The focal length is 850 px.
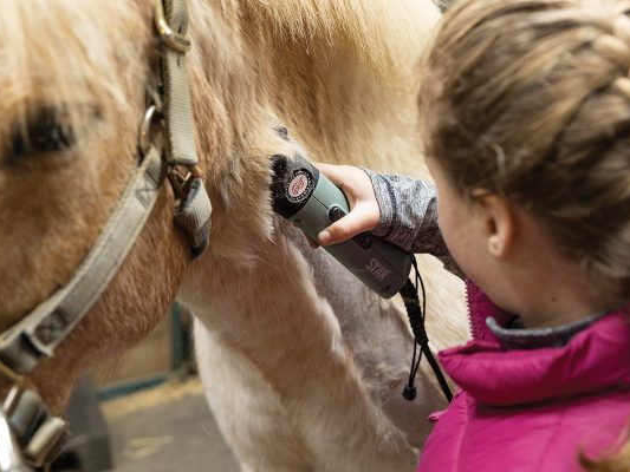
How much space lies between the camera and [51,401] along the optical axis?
0.79m

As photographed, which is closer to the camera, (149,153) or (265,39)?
(149,153)

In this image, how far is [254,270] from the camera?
101 centimetres

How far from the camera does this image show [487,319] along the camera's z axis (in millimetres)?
798

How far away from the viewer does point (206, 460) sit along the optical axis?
2.64 meters

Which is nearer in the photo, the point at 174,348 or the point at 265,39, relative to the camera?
the point at 265,39

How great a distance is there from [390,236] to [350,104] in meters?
0.20

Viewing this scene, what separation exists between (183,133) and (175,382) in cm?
248

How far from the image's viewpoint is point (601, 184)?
2.10 ft

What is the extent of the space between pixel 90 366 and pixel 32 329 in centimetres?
14

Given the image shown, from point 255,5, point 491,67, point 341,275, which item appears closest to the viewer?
point 491,67

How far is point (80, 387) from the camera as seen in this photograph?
8.98ft

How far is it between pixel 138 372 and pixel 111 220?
98.3 inches

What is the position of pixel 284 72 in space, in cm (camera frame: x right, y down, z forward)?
(-3, -19, 96)

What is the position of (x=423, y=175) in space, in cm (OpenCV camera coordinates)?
(15, -8, 117)

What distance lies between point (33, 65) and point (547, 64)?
15.9 inches

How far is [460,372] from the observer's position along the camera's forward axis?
773 mm

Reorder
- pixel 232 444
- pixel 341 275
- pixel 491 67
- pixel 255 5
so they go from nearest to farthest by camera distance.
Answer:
pixel 491 67 < pixel 255 5 < pixel 341 275 < pixel 232 444

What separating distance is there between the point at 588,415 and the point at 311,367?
0.49 m

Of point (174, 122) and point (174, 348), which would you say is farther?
point (174, 348)

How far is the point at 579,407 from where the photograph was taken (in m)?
0.70

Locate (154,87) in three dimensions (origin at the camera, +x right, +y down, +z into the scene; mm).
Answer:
(-145, -134, 769)

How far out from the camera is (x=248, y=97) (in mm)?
896
